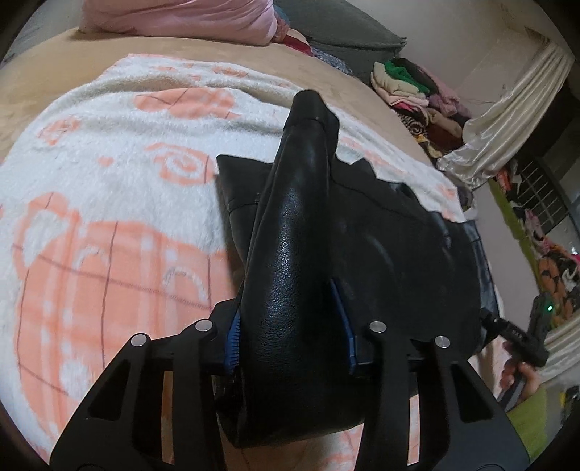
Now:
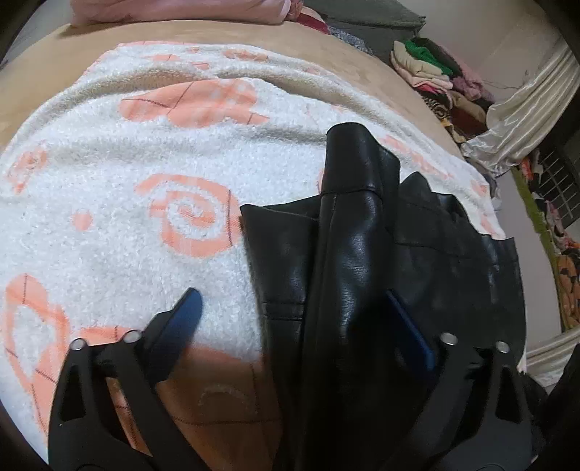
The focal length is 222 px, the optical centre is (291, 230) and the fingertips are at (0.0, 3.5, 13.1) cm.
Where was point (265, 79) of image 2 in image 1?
[242, 89]
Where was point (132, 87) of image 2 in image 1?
[142, 88]
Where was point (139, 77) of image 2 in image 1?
[149, 81]
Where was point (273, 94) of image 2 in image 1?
[247, 101]
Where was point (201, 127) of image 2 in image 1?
[191, 118]
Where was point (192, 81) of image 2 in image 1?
[188, 88]
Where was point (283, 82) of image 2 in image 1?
[256, 92]
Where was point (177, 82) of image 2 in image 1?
[176, 87]
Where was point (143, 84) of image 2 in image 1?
[151, 87]
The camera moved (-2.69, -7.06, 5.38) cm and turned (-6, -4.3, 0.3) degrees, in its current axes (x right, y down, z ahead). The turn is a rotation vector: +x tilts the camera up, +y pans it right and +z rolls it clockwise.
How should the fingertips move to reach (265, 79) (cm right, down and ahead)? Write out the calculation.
In image 1: (242, 89)
Lens distortion: too large to triangulate
Depth by eye ~ 23.4 cm
Right of the camera ~ -3.3 cm
Down from the camera ~ -19.3 cm
Offset = (right, down, depth) - fingertips = (-3.3, -19.3, 23.4) - (0.0, 3.5, 13.1) = (-3.3, -22.8, 10.3) cm
Between the fingers? no
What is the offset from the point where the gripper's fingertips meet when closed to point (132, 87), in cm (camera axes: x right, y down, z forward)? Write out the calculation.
In image 1: (142, 88)
Lens distortion: too large to triangulate
Depth by eye ~ 14.8 cm
Right of the camera ~ -16.5 cm
Down from the camera ~ -14.8 cm
Offset = (right, down, depth) - fingertips = (-16.5, -14.8, 14.8) - (0.0, 3.5, 13.1) = (-16.5, -18.3, 1.7) cm
Between the fingers? no
